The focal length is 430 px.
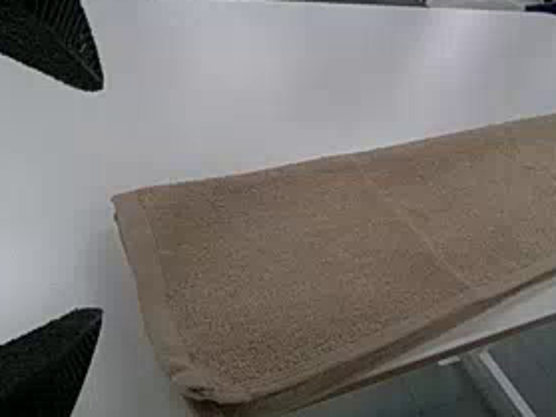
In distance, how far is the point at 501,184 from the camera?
1.279 ft

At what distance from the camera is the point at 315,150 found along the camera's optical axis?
0.403 meters

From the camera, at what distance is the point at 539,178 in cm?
40.6

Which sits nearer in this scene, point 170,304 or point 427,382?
point 170,304

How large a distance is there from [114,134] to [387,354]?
0.910 feet

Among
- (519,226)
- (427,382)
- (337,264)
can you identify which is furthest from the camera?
(427,382)

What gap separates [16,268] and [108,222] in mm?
62

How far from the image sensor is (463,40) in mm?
707

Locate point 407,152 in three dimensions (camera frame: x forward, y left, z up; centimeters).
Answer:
(40.0, -12.0, 5.2)

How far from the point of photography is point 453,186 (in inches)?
14.79

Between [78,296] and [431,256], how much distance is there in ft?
0.767

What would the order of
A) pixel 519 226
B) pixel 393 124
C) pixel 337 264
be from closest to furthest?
pixel 337 264 → pixel 519 226 → pixel 393 124

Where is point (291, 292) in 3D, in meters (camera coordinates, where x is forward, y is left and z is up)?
(0.269, -0.008, -0.052)

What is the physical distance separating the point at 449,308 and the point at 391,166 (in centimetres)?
14.5

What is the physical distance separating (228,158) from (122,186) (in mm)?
91

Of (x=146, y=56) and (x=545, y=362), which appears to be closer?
(x=146, y=56)

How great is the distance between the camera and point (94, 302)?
25.1 cm

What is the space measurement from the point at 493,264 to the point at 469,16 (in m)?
0.674

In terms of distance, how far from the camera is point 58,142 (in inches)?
13.71

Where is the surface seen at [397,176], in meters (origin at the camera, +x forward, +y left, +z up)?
(0.374, -0.103, 0.028)

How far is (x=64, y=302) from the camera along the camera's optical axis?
24.8cm

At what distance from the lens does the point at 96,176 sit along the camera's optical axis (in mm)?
328
